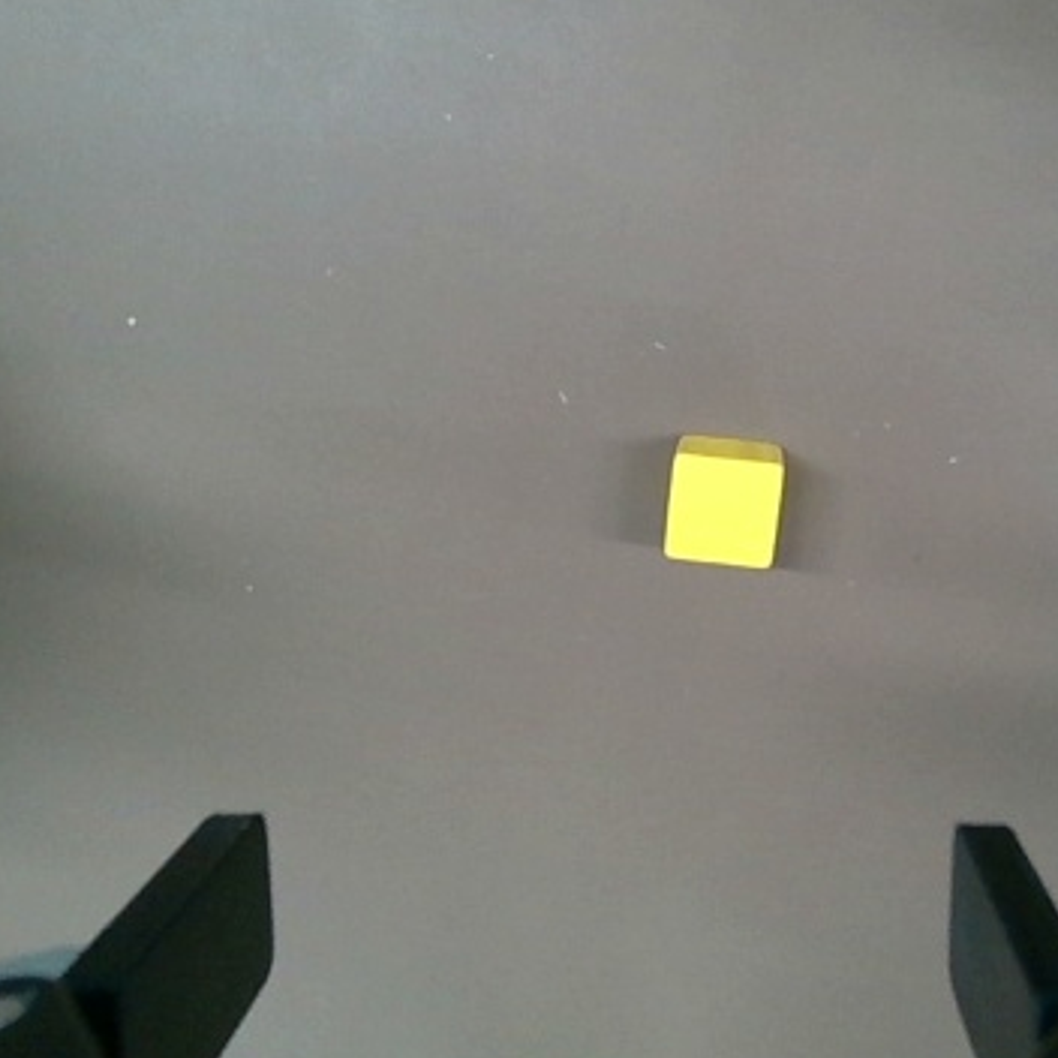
From the viewpoint of this photo, the block at 722,503 is 53 centimeters away.
The physical width of the block at 722,503 comes out to 5 centimeters.
